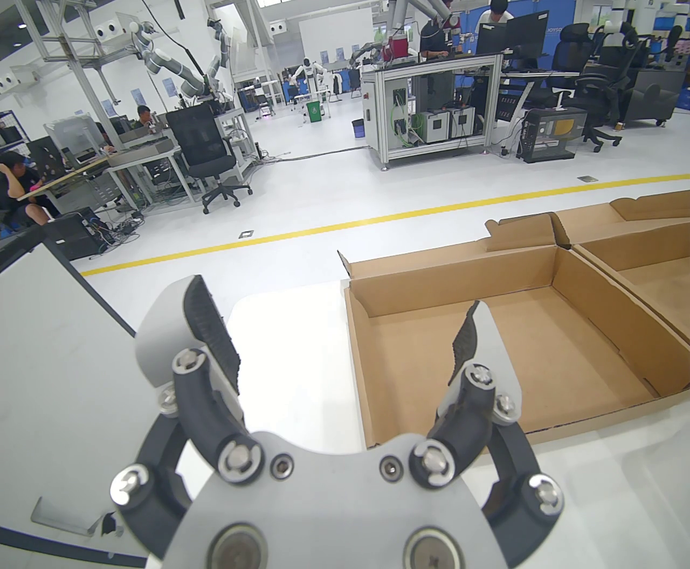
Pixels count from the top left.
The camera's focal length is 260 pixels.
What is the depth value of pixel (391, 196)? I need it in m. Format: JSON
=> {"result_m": 2.34}
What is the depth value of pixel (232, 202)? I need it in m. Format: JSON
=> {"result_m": 2.99}
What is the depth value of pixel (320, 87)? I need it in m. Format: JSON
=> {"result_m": 5.66}
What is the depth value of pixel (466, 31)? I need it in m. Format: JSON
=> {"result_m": 2.80}
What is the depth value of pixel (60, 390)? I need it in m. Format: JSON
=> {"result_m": 0.36}
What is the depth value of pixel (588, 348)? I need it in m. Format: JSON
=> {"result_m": 0.30}
